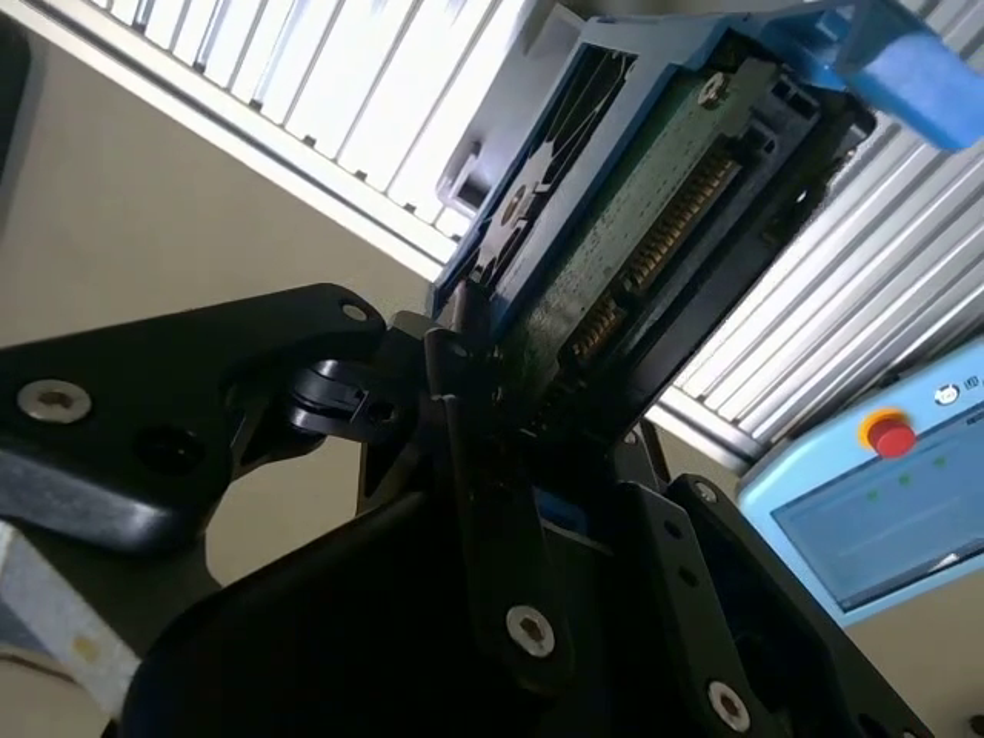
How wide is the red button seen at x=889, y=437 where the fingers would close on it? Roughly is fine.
3 cm

